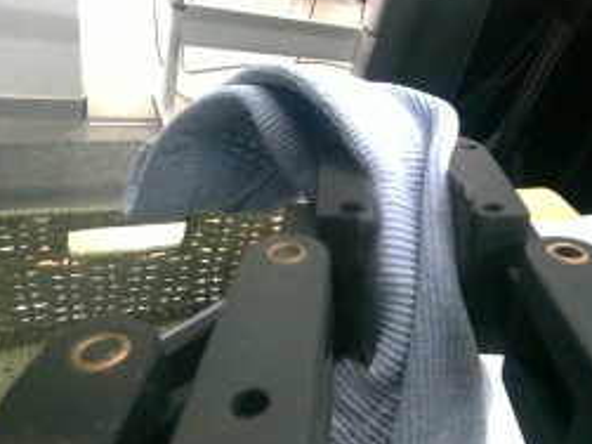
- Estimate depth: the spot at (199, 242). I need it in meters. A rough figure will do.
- Estimated at 0.42 meters.
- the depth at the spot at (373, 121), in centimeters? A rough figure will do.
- Looks like 11 centimeters.
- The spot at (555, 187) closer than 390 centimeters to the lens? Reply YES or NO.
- YES.
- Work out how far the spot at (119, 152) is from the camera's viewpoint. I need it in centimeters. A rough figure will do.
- Somewhere near 168 centimeters.
